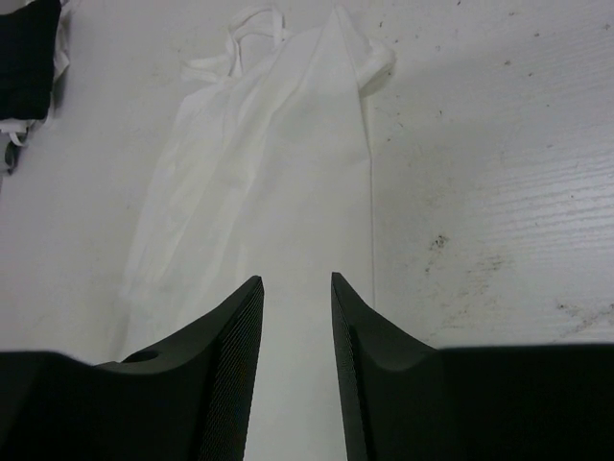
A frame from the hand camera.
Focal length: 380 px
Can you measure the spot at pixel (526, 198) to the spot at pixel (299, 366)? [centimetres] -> Roughly 17.7 centimetres.
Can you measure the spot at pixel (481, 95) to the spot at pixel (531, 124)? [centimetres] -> Roughly 3.4 centimetres.
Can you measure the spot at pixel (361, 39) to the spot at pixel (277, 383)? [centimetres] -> Roughly 25.5 centimetres.
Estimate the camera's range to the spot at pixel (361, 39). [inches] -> Roughly 10.7 inches.
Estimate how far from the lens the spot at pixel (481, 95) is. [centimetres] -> Roughly 22.0 centimetres.
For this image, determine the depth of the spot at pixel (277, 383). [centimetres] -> Roughly 27.1 centimetres.
